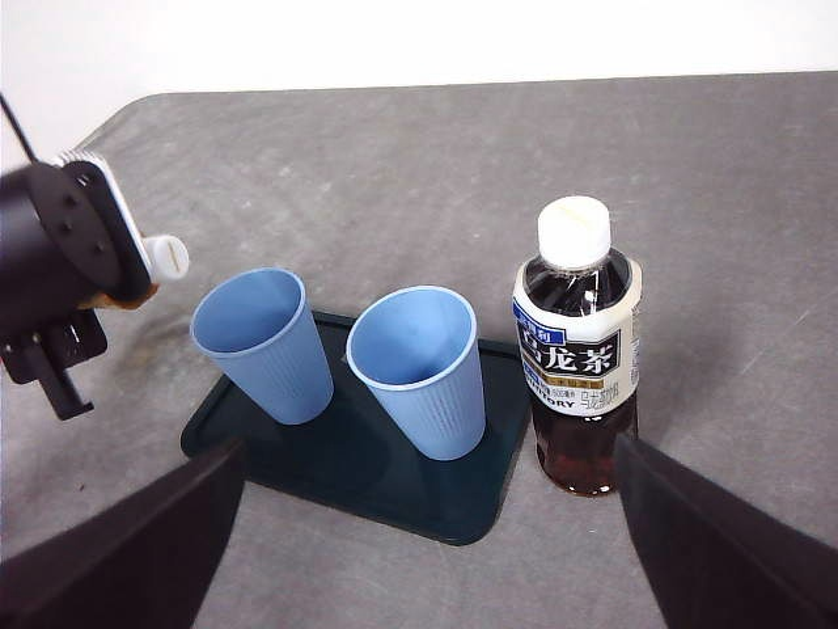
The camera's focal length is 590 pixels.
<question>Which half, top or bottom, does the bottle at pixel column 578, row 291 occupy after the frame is given a three-quarter turn anticlockwise?</question>
<answer>bottom</answer>
<question>Suppose the image is cut in two down the middle and only the left piece is saved. Is the bottle at pixel column 578, row 291 in the saved piece?</question>
<answer>no</answer>
